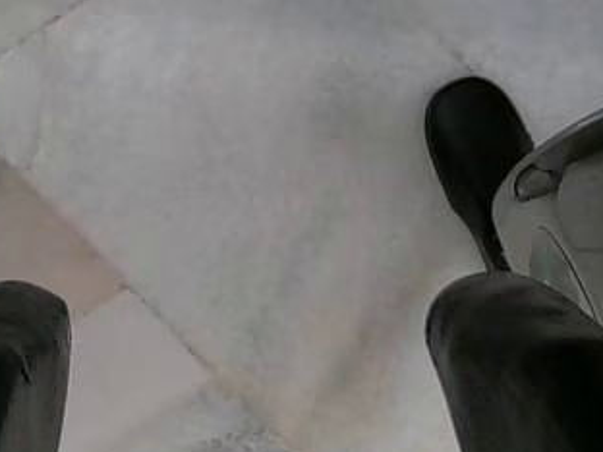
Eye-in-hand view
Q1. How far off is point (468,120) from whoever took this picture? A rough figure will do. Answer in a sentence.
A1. The camera is 62 cm from point (468,120).

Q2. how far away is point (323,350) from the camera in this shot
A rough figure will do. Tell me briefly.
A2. Around 67 cm.

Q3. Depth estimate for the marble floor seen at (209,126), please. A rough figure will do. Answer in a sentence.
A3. It's roughly 64 cm from the lens.

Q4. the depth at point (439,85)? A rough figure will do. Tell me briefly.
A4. 63 cm from the camera.

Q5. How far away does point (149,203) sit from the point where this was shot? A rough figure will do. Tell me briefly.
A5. 65 cm.

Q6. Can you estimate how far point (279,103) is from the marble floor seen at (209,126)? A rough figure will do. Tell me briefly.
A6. 6 cm

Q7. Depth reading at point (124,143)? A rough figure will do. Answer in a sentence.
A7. That's 64 cm.

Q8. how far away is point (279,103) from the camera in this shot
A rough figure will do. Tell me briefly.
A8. 63 cm from the camera.

